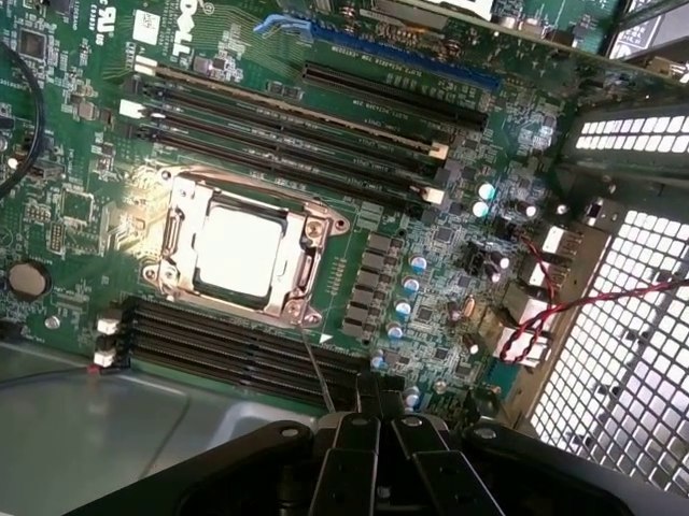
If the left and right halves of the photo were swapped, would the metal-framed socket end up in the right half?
yes
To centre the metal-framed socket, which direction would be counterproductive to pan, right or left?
right
